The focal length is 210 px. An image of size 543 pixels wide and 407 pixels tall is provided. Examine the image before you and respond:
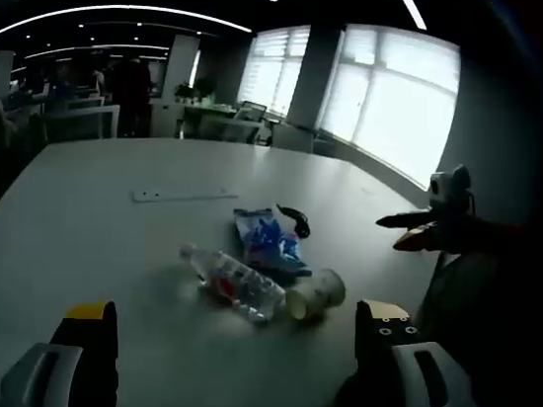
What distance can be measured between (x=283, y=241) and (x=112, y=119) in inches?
39.68

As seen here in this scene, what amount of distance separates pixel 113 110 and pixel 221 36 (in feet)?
16.254

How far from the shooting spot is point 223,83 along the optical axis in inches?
178.70

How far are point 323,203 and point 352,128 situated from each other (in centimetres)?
225.7

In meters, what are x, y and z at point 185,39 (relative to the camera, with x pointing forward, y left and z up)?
(3.560, 1.920, 3.979)

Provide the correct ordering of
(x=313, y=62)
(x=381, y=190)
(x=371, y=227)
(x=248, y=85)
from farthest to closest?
1. (x=248, y=85)
2. (x=313, y=62)
3. (x=381, y=190)
4. (x=371, y=227)

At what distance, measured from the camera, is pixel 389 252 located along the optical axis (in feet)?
1.738

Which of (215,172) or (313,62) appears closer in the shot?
(215,172)

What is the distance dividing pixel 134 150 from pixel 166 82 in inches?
181.96

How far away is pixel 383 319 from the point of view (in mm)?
79

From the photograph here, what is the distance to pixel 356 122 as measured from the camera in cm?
242.0

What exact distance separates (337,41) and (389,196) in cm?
249.5

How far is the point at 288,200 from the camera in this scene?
62.1 cm

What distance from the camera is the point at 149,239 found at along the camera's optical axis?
34.5cm

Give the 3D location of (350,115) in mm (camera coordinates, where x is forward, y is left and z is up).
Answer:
(2460, -1075, 1152)

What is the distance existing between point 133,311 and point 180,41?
5.517m

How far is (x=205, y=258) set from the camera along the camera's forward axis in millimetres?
308

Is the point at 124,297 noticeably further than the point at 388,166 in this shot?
No

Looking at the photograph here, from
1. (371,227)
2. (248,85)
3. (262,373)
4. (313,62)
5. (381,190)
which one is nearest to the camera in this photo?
(262,373)

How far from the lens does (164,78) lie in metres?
3.846

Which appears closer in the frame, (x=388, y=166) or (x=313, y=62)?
(x=388, y=166)

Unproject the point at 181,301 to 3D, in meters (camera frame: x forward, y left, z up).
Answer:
(0.266, 0.130, -0.147)

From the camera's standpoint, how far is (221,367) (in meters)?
0.200
